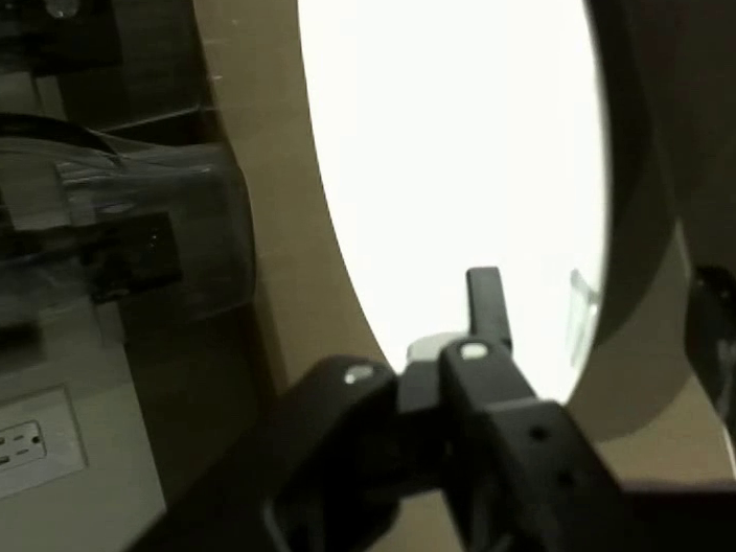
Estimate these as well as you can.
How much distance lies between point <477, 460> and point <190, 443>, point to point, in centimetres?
Around 69.1 cm.
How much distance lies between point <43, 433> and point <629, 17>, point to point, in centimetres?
Around 67.8 cm.
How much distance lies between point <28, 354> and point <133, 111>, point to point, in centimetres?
Around 21.0 cm.
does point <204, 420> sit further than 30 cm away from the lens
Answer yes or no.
Yes.
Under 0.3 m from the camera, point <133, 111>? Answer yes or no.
No.
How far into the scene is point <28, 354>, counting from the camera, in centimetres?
Its depth is about 61.8 cm.
